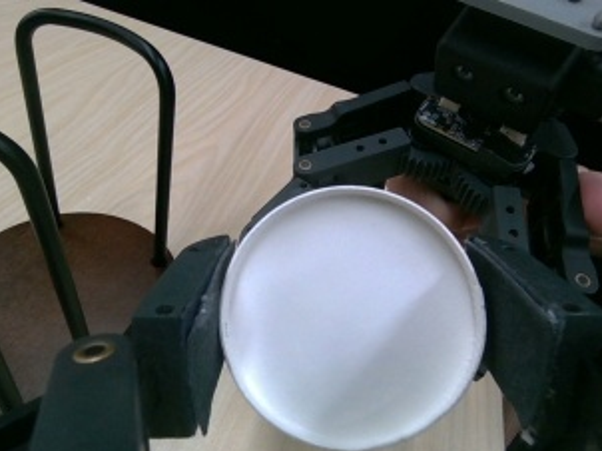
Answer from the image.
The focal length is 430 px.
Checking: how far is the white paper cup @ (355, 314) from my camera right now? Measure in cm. around 8.7 cm
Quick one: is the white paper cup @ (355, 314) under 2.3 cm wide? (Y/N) N
